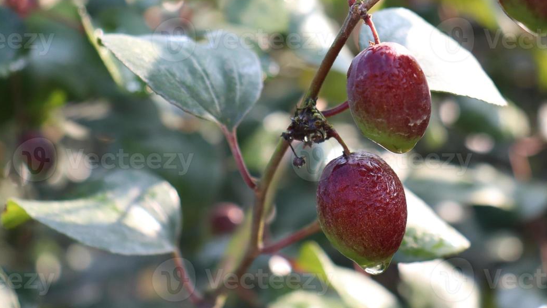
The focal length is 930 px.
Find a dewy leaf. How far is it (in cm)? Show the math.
Position in the image: (110, 213)
Opposite edges: (2, 213), (179, 214)
Apparent size = sqrt((179 - 2)^2 + (214 - 213)^2) = 177 px
Physical size: about 5.2 cm
Depth = focal length * physical size / apparent size = 930 * 5.2 / 177 = 27.3 cm
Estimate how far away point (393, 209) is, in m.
0.219
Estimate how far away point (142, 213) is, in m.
0.279
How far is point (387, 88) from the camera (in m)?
0.206
